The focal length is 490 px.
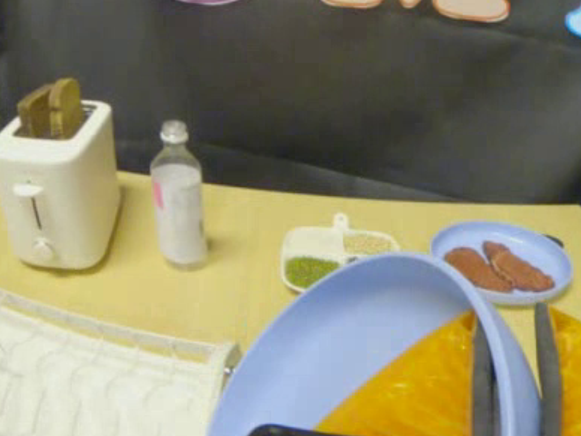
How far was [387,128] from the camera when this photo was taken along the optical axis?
842mm

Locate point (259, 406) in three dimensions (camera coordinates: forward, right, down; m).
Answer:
(0.230, -0.026, 0.107)

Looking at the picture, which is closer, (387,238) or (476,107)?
(387,238)

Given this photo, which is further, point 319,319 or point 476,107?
point 476,107

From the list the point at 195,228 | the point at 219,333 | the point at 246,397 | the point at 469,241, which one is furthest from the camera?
the point at 469,241

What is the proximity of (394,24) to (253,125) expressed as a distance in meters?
0.32

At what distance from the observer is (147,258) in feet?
2.04

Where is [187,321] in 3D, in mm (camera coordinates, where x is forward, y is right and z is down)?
(536, -125, 133)

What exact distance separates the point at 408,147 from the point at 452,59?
0.20 metres

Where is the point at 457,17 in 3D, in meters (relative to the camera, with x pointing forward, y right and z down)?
(0.720, 0.263, -0.385)

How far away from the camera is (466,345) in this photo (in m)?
0.12

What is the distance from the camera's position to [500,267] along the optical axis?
0.60m

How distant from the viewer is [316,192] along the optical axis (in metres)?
0.93

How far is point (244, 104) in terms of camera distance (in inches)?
33.78

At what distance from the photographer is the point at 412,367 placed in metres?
0.12

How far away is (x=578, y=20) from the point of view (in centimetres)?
68.0

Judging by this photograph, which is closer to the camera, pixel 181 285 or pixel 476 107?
pixel 181 285

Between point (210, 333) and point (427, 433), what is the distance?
18.07 inches

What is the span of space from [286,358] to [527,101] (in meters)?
0.74

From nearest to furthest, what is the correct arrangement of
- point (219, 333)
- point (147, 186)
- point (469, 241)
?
point (219, 333), point (469, 241), point (147, 186)

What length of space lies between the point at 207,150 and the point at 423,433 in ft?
2.84

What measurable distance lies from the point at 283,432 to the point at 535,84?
84.7 centimetres

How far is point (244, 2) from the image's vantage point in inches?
30.00
